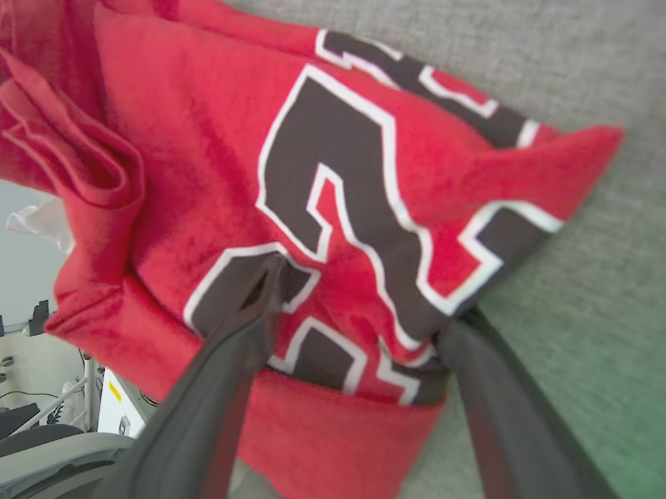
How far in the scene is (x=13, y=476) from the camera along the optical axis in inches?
9.02

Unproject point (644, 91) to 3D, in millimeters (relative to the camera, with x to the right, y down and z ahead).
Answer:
(58, -30, 58)

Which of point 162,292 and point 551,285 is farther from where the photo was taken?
point 162,292

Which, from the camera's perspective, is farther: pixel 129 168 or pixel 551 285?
pixel 129 168

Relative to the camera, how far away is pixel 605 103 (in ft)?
0.202

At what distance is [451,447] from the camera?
0.335 ft

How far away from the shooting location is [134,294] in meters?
0.140

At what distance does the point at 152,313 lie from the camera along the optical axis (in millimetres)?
135

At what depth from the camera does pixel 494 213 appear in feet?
0.232

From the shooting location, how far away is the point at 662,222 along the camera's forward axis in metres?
0.060

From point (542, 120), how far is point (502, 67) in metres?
0.015

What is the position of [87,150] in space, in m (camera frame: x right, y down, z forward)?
(-0.098, -0.040, 0.137)

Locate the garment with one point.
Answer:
(200, 138)

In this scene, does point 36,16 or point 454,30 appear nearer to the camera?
point 454,30

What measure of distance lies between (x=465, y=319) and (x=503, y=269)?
0.59 inches

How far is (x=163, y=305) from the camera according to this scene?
13.5cm
